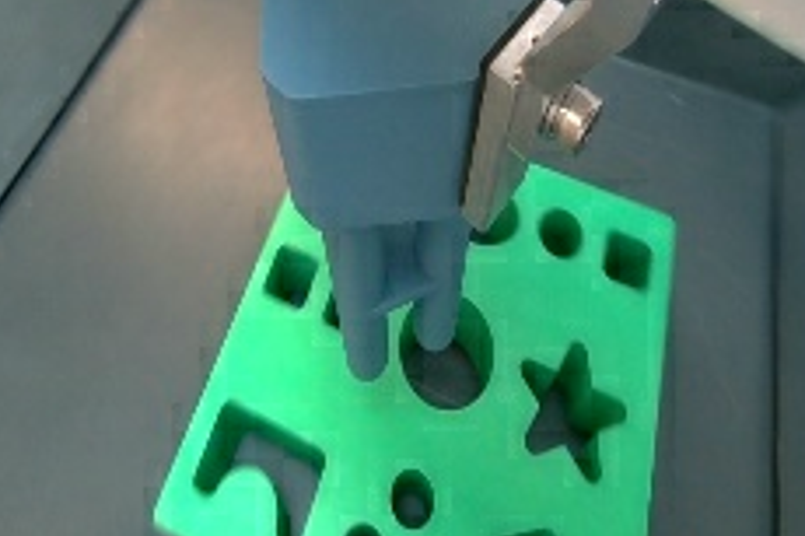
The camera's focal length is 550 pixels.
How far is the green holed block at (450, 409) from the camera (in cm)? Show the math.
Physical size ~ 23.7 cm
Opposite edges: (209, 387), (655, 429)
Size in the image = sqrt((655 - 209)**2 + (429 - 387)**2) = 448 px
Depth = focal length * physical size / size in the image = 550 * 23.7 / 448 = 29.1 cm
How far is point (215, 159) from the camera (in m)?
0.425
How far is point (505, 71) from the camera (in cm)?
11.6
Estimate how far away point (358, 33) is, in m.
0.127
